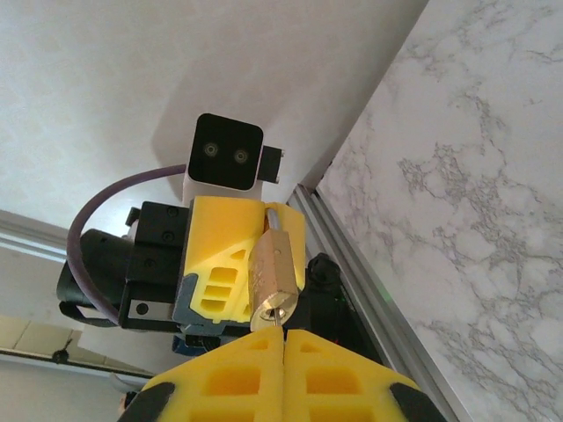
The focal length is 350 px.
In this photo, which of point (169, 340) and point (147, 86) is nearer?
point (147, 86)

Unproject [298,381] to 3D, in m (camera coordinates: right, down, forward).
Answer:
(0.003, 0.032, 0.065)

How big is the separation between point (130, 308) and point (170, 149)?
0.47 meters

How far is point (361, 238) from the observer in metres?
0.44

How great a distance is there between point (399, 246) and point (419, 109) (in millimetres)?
178

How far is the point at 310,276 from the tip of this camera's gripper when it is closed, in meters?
0.37

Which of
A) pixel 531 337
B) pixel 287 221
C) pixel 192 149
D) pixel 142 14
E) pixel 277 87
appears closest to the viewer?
pixel 287 221

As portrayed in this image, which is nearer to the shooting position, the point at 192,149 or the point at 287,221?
the point at 287,221

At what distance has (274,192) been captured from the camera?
686mm

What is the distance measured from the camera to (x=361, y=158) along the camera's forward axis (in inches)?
19.94

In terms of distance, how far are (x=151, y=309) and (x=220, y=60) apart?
1.539ft

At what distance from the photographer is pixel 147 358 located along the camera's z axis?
6.353ft

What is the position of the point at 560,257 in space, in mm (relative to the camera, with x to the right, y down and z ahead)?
(189, 29, 231)

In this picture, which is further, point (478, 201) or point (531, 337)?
point (478, 201)

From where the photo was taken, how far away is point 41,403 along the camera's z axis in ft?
7.87

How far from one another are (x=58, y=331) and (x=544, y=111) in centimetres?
335.0

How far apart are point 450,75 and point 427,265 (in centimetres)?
22.5

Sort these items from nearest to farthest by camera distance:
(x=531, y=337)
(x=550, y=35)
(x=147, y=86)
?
(x=531, y=337), (x=550, y=35), (x=147, y=86)

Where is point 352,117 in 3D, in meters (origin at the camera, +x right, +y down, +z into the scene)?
(0.130, -0.177, 0.632)

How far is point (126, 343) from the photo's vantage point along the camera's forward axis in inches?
72.82

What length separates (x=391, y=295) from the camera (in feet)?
1.17

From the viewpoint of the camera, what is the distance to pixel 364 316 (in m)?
0.39

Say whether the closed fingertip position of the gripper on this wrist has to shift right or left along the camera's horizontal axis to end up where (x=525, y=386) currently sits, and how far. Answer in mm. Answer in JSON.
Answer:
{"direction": "right", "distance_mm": 159}

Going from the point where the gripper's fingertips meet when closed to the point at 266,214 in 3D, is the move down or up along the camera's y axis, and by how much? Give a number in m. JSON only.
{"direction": "up", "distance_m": 0.036}

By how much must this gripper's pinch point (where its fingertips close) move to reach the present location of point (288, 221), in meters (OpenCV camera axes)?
(0.002, -0.033, 0.045)

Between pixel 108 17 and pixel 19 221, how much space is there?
0.39 m

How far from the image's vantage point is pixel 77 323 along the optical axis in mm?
1881
